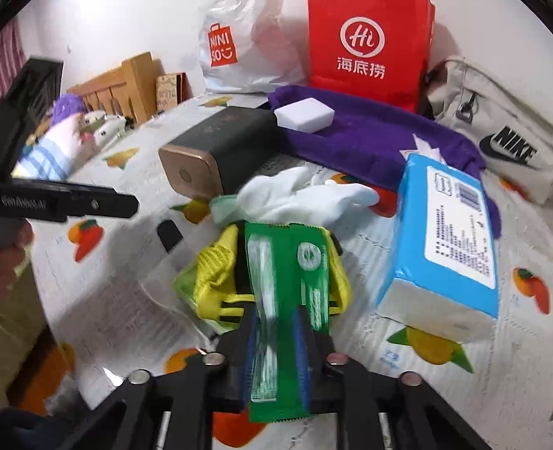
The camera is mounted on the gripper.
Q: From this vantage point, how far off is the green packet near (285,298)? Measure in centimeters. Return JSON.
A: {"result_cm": 12.5}
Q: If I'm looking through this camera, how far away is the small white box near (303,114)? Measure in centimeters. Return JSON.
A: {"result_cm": 31.7}
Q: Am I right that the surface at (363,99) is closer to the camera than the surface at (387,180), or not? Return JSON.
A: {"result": false}
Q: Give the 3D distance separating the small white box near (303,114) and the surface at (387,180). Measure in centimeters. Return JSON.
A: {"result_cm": 15.1}
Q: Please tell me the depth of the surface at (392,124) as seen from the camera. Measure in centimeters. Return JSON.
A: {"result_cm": 37.1}
